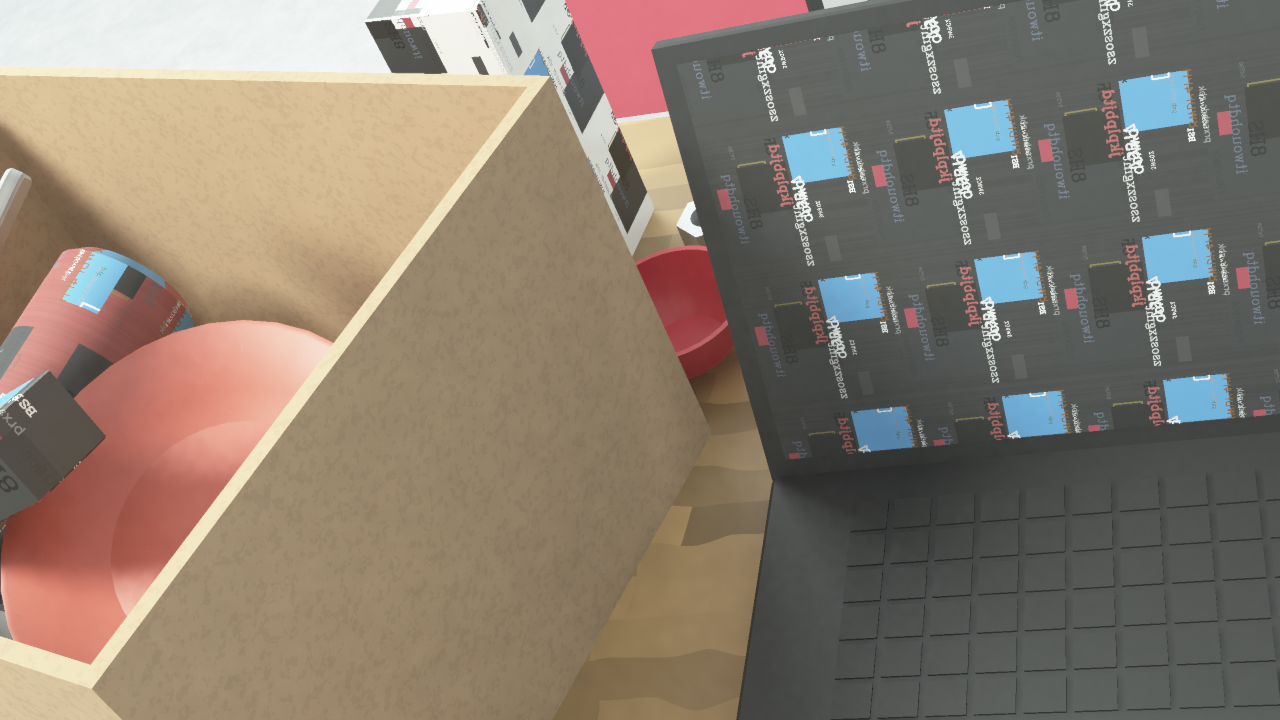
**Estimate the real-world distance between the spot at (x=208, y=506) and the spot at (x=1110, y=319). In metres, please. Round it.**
0.41

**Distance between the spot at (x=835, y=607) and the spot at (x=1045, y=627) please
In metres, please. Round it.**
0.09

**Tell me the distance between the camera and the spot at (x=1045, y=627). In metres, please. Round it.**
0.65

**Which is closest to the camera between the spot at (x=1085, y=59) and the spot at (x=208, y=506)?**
spot at (x=1085, y=59)

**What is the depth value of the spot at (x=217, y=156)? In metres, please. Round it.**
0.81

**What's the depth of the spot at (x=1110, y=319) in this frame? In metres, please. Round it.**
0.67

